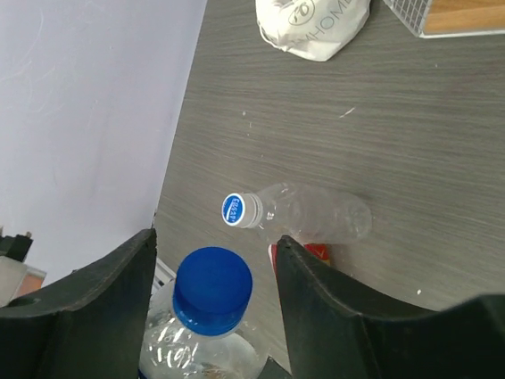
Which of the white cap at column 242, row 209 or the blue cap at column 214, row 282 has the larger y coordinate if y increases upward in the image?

the white cap

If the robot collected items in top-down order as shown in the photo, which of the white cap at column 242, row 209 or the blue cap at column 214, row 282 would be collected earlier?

the white cap

